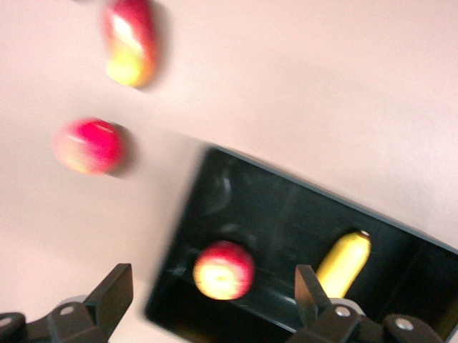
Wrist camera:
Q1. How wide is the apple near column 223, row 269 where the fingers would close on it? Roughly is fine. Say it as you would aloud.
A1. eighty millimetres

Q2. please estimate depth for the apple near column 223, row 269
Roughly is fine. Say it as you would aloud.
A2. three hundred fifty-five millimetres

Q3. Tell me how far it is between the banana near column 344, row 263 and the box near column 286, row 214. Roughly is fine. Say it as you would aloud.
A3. ninety-six millimetres

